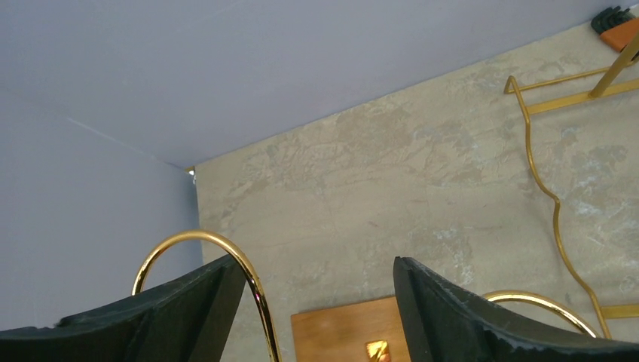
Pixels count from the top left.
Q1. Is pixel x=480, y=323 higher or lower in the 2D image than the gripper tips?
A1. lower

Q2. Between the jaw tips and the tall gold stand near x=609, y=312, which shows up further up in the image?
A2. the jaw tips

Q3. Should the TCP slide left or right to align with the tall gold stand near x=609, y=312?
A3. right

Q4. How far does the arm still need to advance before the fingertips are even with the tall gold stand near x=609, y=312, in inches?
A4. 1.8 inches

